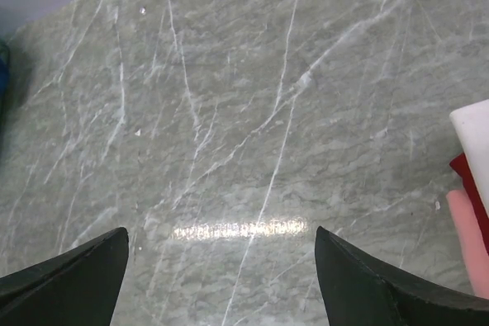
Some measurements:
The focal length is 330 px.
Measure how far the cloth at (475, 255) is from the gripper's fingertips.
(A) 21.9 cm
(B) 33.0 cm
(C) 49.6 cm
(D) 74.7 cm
(A)
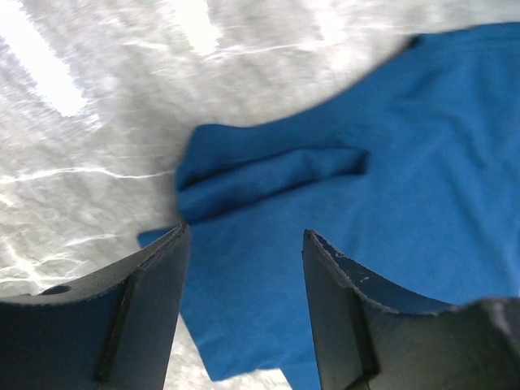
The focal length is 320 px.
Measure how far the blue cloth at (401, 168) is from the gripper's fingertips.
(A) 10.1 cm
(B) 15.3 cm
(B)
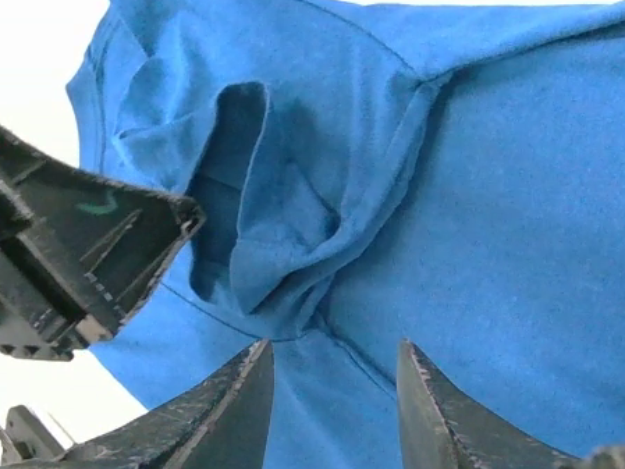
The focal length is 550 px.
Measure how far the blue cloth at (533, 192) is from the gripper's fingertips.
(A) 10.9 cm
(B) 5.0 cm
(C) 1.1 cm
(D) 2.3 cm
(A)
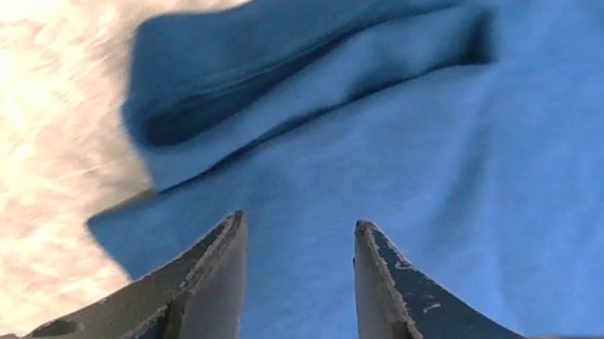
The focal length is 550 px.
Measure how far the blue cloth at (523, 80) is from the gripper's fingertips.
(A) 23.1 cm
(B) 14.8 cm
(B)
